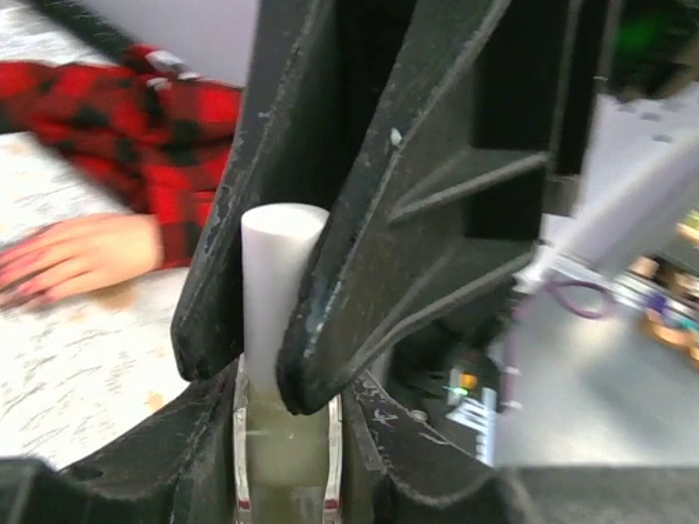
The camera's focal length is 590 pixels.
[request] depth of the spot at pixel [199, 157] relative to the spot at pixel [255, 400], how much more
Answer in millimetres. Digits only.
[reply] 529
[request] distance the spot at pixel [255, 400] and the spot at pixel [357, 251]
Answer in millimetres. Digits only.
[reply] 34
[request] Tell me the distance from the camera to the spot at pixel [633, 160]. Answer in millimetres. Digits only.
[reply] 478
